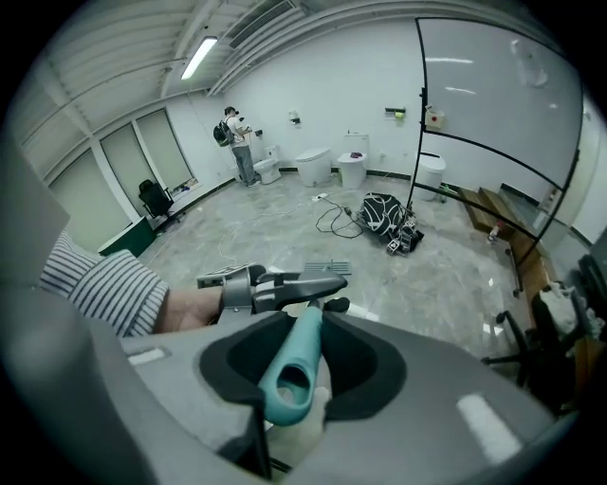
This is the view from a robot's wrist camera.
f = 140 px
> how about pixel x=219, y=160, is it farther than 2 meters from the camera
Yes.
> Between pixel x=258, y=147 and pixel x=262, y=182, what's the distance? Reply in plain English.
Measured point to point, pixel x=258, y=147 and pixel x=262, y=182 are 1.22 meters apart.
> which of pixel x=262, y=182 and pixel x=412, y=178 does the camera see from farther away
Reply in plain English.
Comparing how far pixel x=262, y=182 and pixel x=412, y=178 are from the camera, the farther is pixel x=262, y=182.
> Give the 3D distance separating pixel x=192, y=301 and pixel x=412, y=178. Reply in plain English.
The distance from pixel x=192, y=301 to pixel x=412, y=178 is 2.32 meters.
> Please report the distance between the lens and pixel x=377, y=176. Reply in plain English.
The depth of pixel x=377, y=176 is 2.16 meters.
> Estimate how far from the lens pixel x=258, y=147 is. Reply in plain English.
Pixel x=258, y=147 appears at a camera distance of 3.20 meters.
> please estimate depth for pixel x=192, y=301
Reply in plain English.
In this image, the depth of pixel x=192, y=301 is roughly 0.12 meters.
